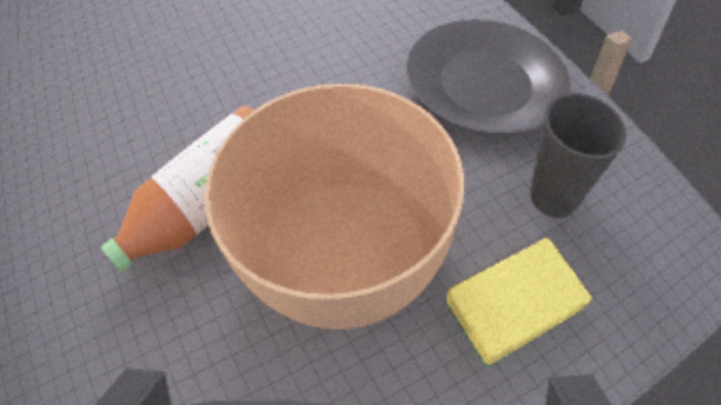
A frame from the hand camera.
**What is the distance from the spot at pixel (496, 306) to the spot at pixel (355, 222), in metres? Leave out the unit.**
0.15

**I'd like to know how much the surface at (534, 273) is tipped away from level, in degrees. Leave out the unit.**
0

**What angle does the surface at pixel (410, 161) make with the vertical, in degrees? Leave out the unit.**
11

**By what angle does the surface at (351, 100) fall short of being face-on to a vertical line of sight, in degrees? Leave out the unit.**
89

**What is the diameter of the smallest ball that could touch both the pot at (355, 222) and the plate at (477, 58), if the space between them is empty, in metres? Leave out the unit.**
0.08

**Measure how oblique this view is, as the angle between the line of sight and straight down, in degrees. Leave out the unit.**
33

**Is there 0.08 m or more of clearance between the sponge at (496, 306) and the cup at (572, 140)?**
No.

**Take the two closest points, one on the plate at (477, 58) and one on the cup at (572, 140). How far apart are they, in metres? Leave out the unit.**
0.04

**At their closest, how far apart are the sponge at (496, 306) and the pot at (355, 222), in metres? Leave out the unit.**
0.02

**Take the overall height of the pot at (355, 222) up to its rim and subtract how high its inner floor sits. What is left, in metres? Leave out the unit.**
0.11

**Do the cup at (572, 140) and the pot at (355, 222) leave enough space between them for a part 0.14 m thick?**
No.

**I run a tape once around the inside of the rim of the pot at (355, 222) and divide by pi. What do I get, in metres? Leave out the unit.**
0.19

